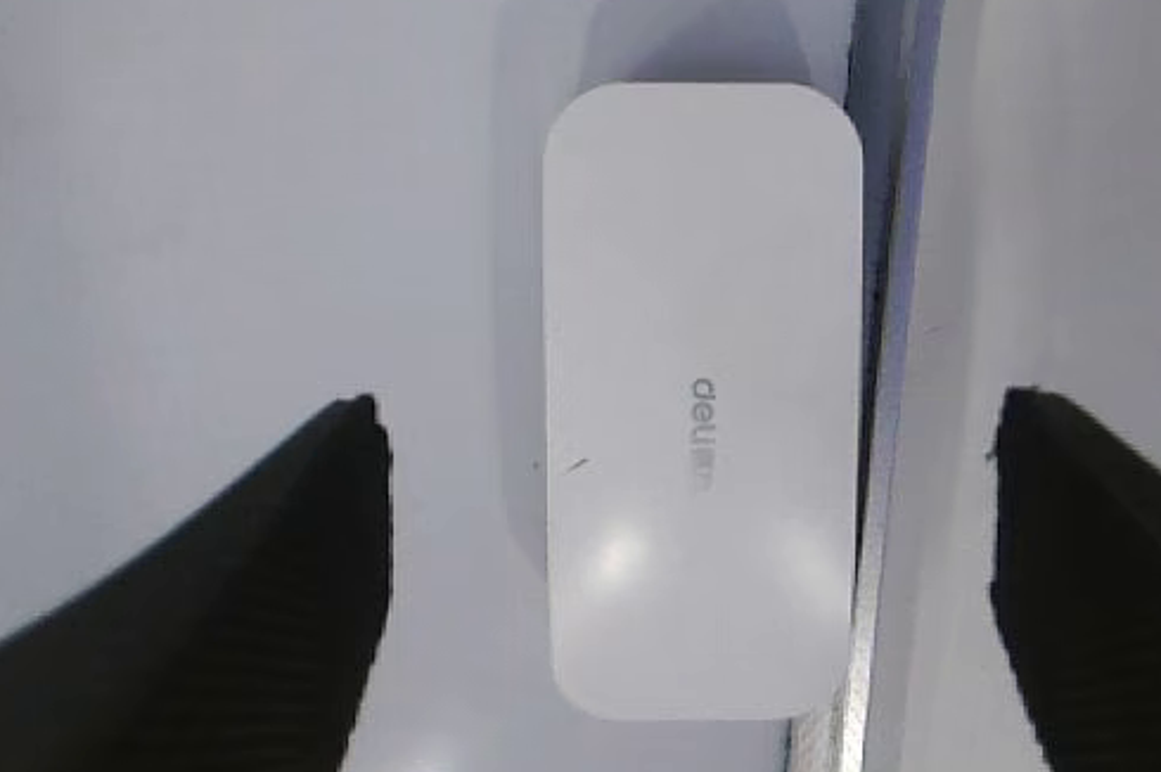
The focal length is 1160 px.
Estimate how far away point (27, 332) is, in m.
0.260
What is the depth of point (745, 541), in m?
0.237
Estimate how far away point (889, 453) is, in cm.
27.0
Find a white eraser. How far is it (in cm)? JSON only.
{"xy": [700, 202], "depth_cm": 22.5}
